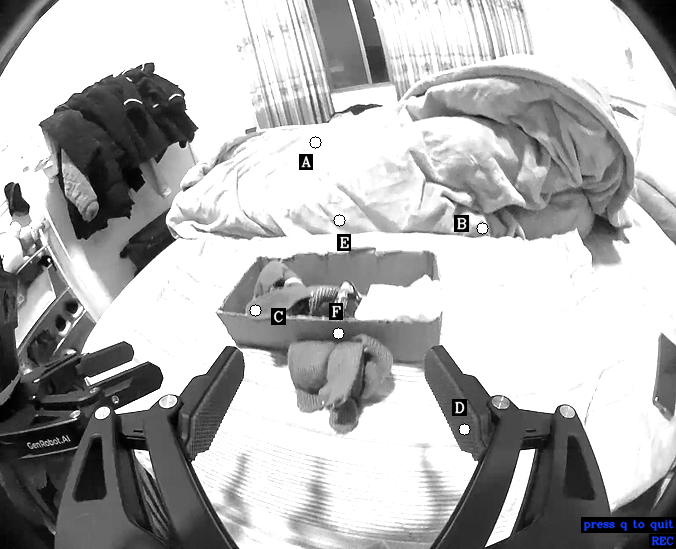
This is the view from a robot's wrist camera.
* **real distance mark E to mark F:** 287 millimeters
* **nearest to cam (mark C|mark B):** mark C
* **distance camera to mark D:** 68 millimeters
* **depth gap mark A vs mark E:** 182 millimeters
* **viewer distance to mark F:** 248 millimeters
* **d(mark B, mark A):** 506 millimeters
